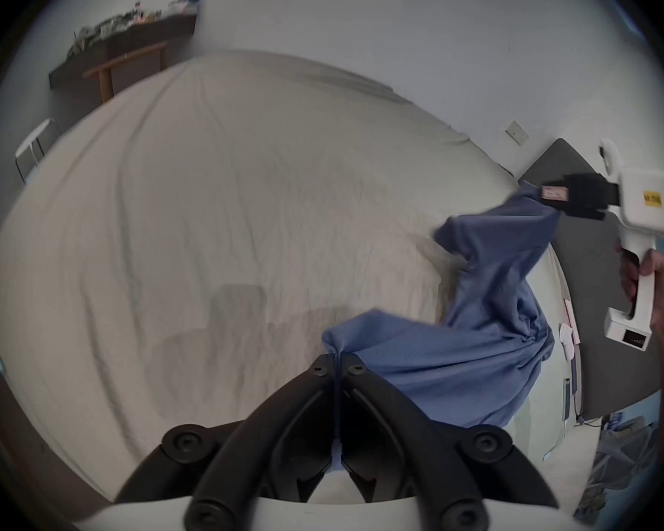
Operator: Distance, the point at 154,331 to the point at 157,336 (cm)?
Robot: 0.7 cm
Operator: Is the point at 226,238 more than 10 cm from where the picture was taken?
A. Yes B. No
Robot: A. Yes
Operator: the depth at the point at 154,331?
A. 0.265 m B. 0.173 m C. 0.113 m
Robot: B. 0.173 m
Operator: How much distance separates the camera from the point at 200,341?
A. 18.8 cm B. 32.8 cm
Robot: A. 18.8 cm
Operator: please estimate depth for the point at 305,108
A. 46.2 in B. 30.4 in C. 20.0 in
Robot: C. 20.0 in
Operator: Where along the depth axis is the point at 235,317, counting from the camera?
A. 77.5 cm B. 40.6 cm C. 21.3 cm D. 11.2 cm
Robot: C. 21.3 cm
